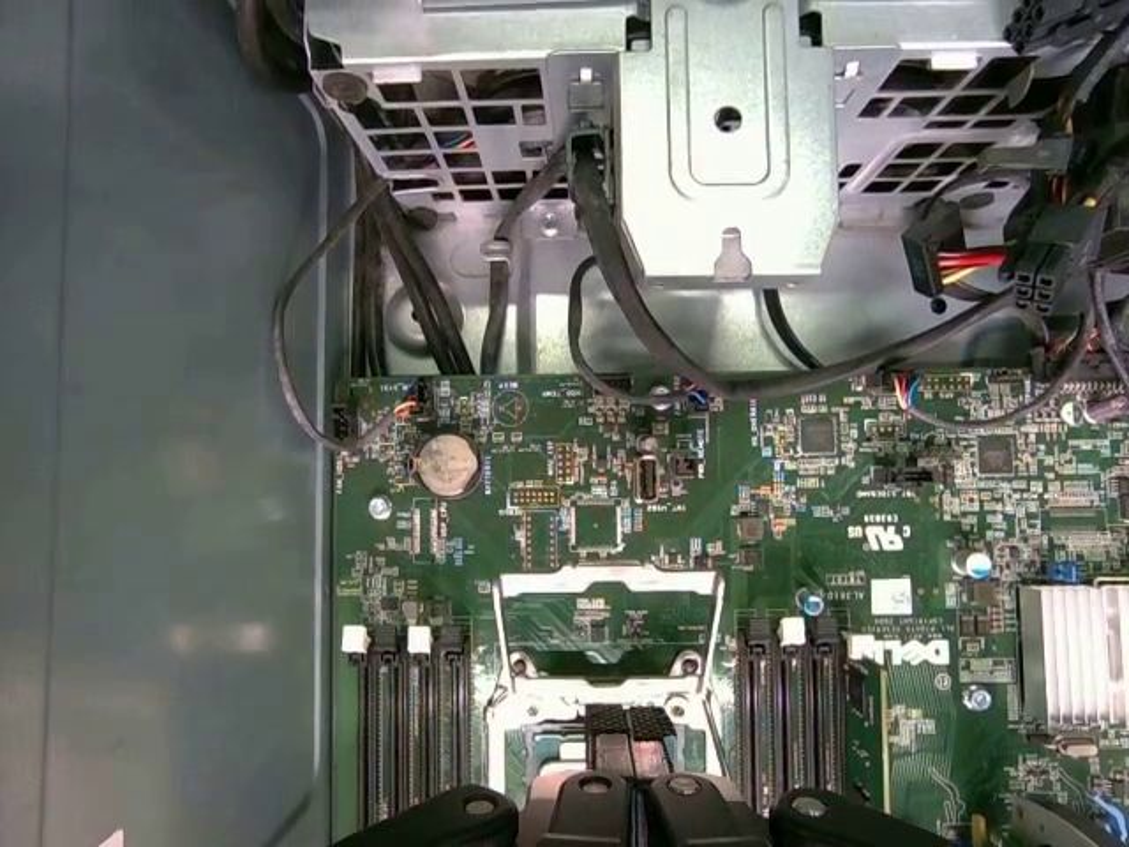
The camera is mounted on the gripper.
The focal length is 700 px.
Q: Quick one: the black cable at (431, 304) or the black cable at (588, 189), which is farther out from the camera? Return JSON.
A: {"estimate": "black cable at (431, 304)"}
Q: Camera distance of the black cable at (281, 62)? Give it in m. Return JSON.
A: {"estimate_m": 0.185}
